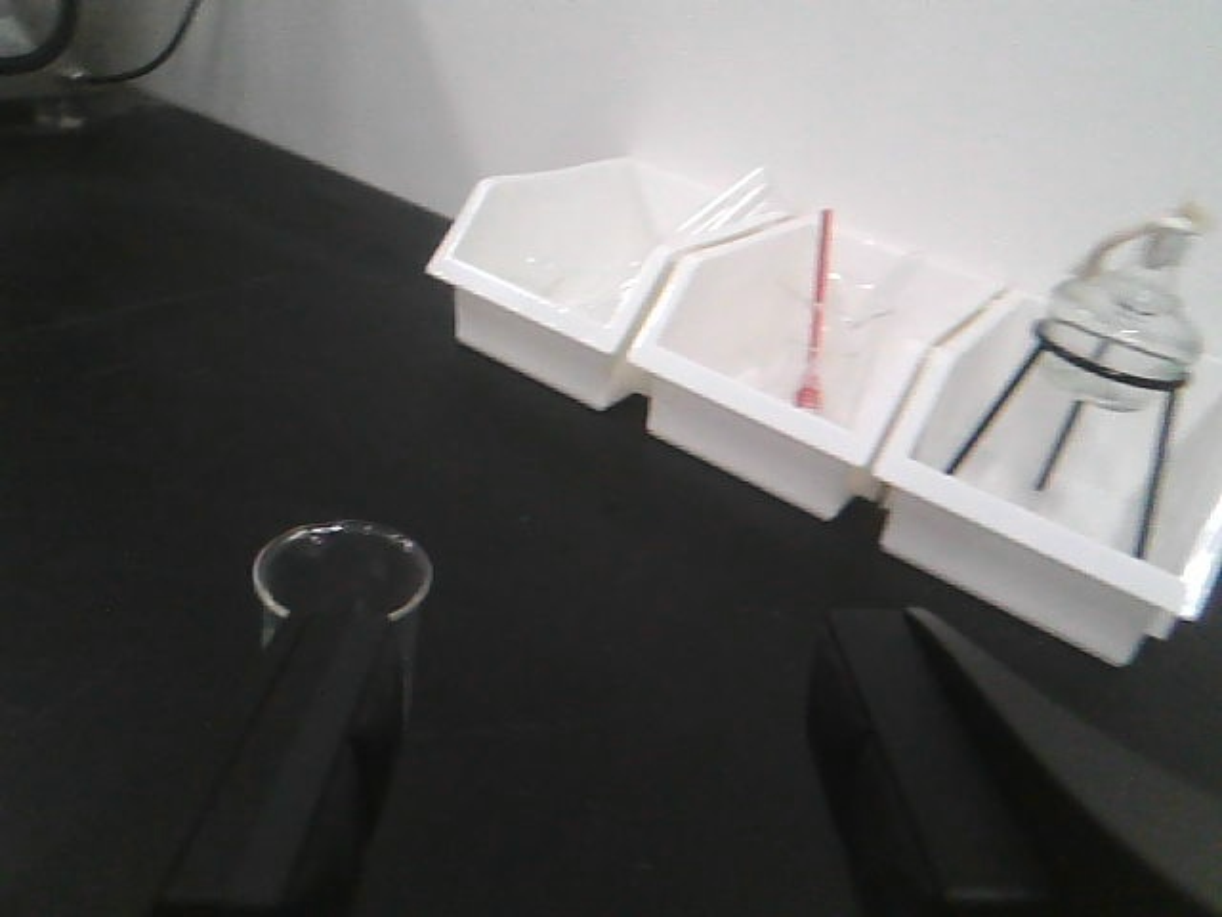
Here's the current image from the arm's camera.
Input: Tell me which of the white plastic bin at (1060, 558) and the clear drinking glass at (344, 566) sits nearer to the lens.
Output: the clear drinking glass
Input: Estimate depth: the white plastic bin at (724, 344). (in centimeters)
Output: about 64.2 centimetres
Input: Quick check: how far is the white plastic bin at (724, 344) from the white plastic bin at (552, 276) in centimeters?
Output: about 17.0 centimetres
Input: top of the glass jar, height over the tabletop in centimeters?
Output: about 21.0 centimetres
